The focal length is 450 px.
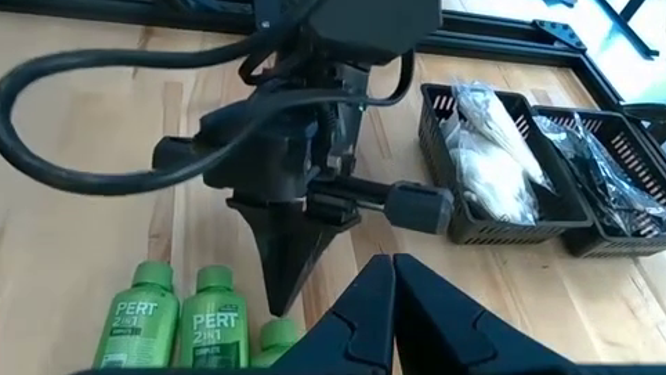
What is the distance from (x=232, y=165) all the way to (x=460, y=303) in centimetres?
14.6

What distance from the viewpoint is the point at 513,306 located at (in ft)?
1.12

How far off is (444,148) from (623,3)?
348.6 cm

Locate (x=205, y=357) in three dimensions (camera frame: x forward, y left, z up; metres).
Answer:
(0.251, 0.070, -0.094)

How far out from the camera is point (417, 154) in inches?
16.77

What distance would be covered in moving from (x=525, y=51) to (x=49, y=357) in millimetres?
578

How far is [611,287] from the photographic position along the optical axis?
373mm

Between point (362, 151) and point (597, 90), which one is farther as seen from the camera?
point (597, 90)

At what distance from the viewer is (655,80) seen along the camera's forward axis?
2445 mm

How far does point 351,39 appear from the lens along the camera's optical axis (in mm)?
174

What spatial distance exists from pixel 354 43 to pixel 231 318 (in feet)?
0.58

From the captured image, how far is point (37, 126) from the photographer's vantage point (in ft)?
1.18

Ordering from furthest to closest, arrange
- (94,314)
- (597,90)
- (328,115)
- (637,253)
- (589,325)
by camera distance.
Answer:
(597,90) > (637,253) > (589,325) > (94,314) > (328,115)

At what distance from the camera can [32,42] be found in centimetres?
41.6

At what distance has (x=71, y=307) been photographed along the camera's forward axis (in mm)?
279

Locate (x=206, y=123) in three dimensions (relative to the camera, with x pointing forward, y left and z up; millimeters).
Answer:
(200, 55, 28)

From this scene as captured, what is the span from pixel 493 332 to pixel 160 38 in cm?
47.0

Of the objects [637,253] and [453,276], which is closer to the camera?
[453,276]

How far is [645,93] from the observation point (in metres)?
2.33

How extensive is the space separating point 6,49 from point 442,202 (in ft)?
1.32

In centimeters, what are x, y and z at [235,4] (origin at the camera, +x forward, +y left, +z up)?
(48.1, 10.2, 19.3)

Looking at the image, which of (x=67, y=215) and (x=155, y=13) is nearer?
(x=67, y=215)

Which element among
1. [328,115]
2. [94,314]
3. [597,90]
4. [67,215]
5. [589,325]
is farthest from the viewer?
[597,90]
